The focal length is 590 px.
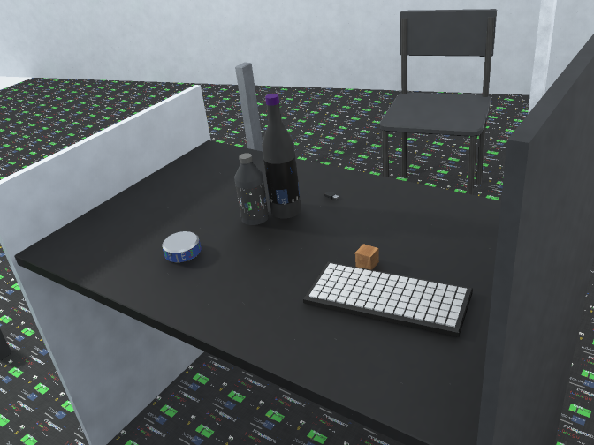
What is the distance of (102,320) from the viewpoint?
5.589 feet

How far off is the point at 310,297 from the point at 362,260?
0.150m

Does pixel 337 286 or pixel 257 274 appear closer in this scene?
pixel 337 286

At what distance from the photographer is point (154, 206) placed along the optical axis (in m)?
1.559

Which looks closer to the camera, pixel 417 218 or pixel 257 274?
pixel 257 274

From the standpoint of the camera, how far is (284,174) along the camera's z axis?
1377 millimetres

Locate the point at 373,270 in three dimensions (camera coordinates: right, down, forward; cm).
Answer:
(15.7, 9.9, 120.6)

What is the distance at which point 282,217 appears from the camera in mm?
1440

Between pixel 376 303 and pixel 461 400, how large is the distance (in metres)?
0.256

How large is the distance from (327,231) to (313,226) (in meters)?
0.043

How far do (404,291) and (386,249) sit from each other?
6.75 inches

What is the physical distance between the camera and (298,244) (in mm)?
1340

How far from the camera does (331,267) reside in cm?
122.5

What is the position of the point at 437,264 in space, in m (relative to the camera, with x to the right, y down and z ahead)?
(0.292, 0.087, 1.226)

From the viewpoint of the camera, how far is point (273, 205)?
1434 millimetres

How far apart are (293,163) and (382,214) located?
24.7 centimetres

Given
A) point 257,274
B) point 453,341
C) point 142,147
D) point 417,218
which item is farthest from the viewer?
point 142,147

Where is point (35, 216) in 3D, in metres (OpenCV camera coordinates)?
(-0.646, -0.014, 1.442)

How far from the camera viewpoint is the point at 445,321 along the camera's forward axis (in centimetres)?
105.8

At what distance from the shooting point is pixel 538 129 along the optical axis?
56.8 centimetres

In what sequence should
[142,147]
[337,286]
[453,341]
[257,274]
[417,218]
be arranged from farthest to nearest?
[142,147]
[417,218]
[257,274]
[337,286]
[453,341]

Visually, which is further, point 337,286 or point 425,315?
point 337,286

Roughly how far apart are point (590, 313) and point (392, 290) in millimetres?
1325
